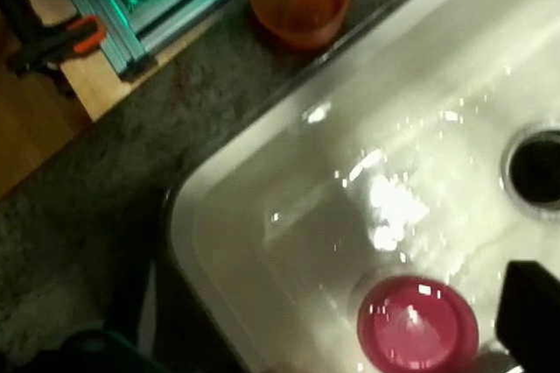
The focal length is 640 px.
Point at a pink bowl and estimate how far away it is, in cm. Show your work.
Pixel: (418, 332)
Endpoints: (371, 289), (463, 372)
Span in pixels = sqrt((463 - 371)^2 + (372 - 289)^2) = 124 px
True span: about 13.0 cm
Distance = focal length * true span / span in pixels = 640 * 13.0 / 124 = 67.1 cm
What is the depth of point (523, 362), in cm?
14.8
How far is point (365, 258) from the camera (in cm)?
75.0
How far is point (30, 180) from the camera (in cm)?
61.0
